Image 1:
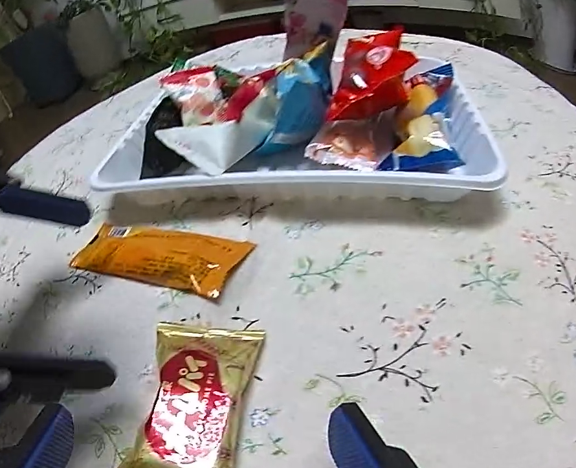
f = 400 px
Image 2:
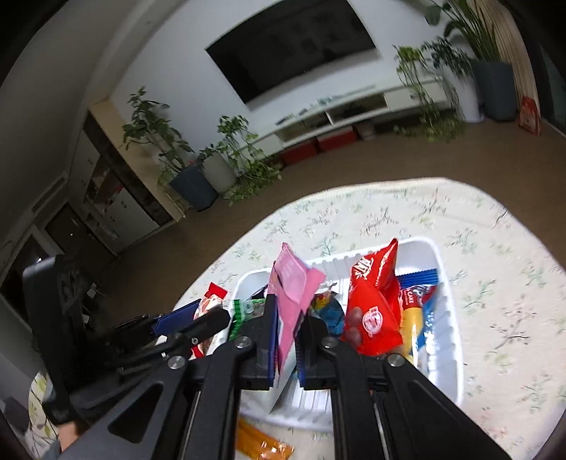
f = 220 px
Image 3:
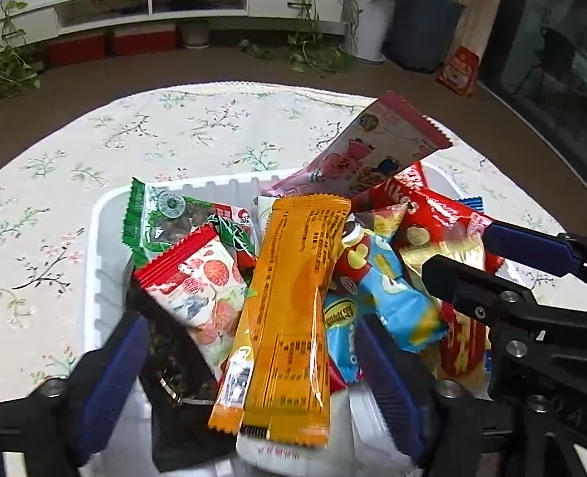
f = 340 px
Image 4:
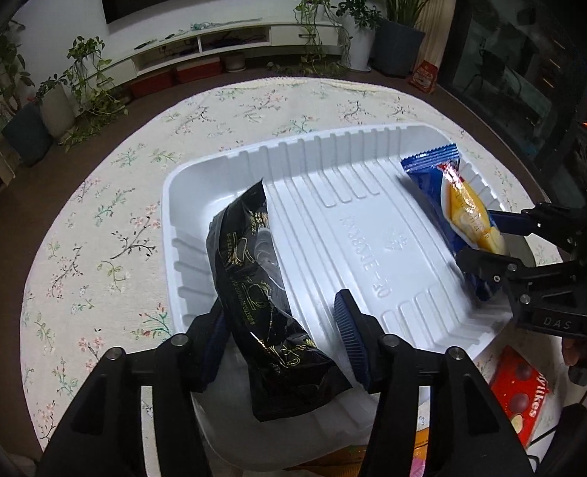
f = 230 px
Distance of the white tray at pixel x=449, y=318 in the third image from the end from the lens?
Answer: The depth is 13.6 cm.
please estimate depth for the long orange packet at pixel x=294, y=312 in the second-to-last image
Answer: It's roughly 12.5 cm from the lens.
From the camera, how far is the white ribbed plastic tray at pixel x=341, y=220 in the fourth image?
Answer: The depth is 16.8 cm.
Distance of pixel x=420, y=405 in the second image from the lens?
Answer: It's 4.6 cm away.
